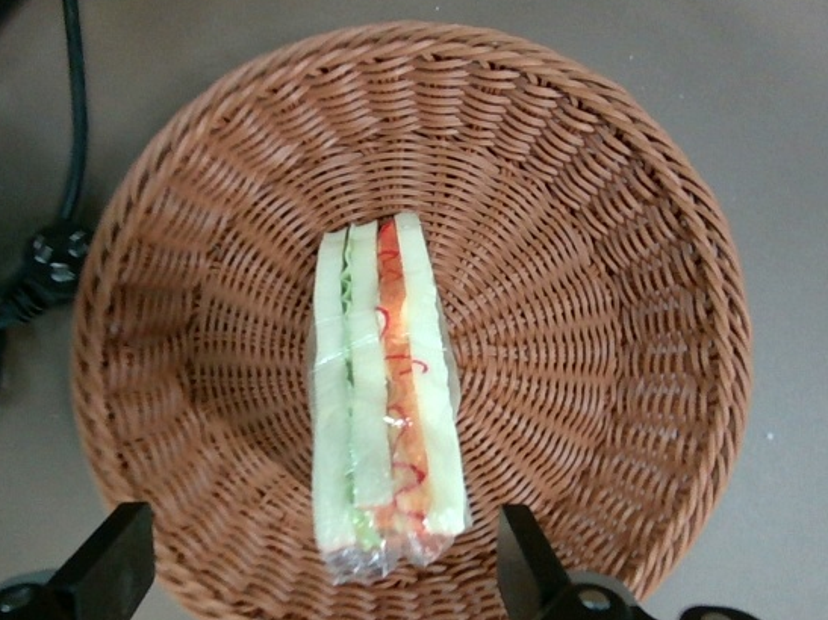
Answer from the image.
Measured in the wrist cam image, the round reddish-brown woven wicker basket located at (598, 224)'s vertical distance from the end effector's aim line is 7.9 centimetres up.
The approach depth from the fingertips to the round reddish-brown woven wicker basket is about 13.5 centimetres.
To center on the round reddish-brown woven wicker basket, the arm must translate right.
